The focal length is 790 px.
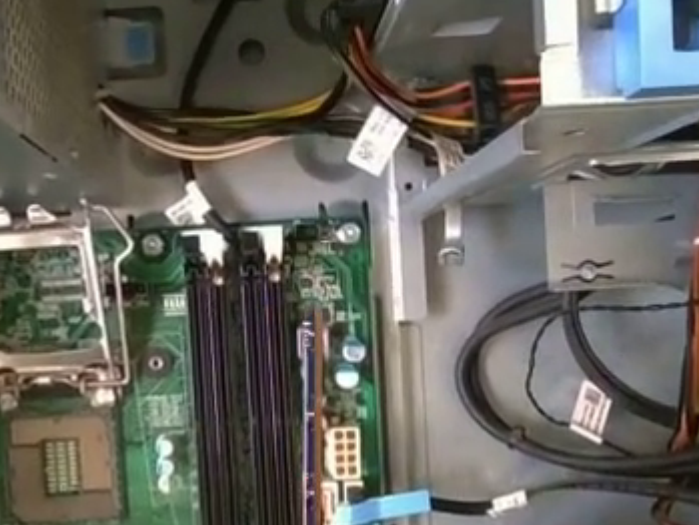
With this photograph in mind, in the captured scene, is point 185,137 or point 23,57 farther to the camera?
point 185,137

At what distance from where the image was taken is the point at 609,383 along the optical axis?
11.15 inches

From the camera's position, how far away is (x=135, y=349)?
0.934 feet

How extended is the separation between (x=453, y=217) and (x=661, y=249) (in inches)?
2.72

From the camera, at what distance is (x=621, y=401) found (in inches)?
11.22

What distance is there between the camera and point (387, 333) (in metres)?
0.306

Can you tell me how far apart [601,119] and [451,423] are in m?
0.169

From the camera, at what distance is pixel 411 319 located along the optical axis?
30.1 cm

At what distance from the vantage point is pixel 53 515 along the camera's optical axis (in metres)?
0.275

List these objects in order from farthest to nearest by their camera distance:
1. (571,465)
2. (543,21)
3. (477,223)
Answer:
(477,223)
(571,465)
(543,21)

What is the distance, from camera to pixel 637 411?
0.938 feet

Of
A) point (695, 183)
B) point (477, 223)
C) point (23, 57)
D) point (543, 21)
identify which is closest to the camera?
point (543, 21)

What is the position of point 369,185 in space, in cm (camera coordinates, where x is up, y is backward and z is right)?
(2.9, -30.9, 0.7)

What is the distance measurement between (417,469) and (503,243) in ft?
0.309

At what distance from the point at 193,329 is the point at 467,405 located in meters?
0.109

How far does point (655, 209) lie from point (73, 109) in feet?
0.602

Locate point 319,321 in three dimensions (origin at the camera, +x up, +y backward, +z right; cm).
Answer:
(-2.2, -29.0, -1.1)

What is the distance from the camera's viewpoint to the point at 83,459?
0.911ft

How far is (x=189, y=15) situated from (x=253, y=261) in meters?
0.099

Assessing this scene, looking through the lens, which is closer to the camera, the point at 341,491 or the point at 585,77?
the point at 585,77

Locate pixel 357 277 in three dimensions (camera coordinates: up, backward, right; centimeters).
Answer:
(-0.6, -29.7, 0.3)

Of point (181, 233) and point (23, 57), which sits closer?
point (23, 57)

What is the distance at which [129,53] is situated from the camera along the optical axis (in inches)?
11.78
